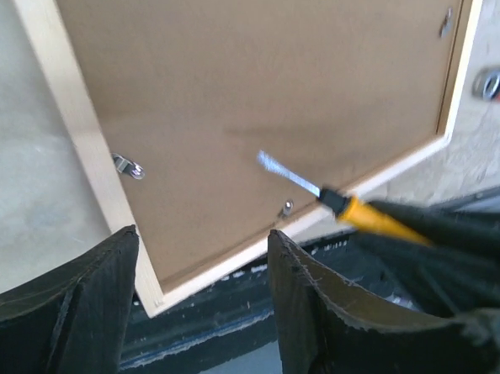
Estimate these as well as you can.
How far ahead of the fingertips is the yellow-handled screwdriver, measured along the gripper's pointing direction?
Roughly 4.1 cm.

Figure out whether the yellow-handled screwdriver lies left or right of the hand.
Right.

